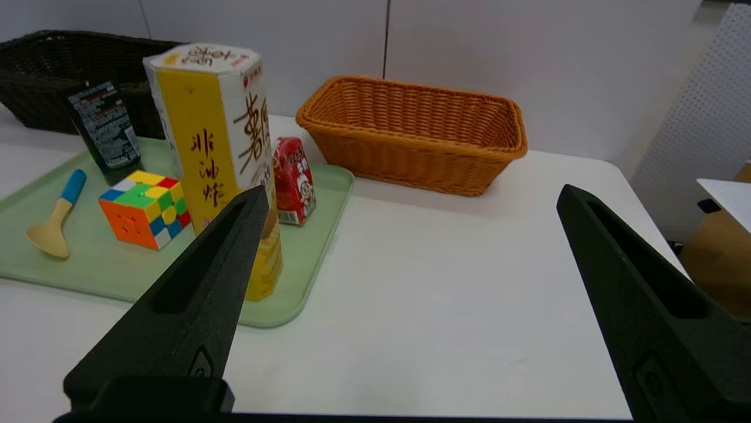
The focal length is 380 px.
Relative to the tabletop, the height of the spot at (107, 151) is 57mm.
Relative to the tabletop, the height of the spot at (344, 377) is 0mm.
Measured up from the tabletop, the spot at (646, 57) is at 172mm.
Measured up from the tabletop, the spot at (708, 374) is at 229mm.
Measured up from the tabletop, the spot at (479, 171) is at 56mm.
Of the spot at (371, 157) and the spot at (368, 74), the spot at (371, 157) is lower.
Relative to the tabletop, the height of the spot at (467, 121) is 58mm.
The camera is 286mm above the tabletop.
